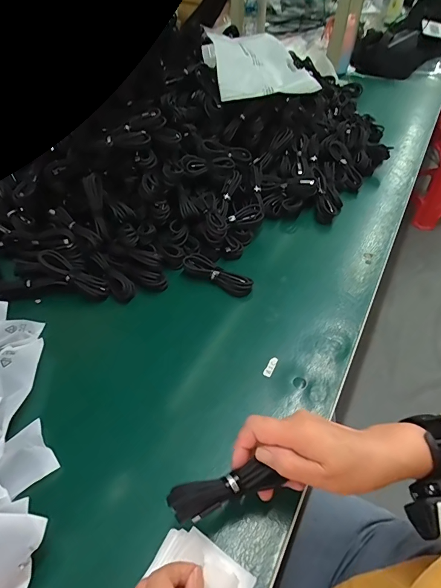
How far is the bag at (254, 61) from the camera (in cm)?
65.7
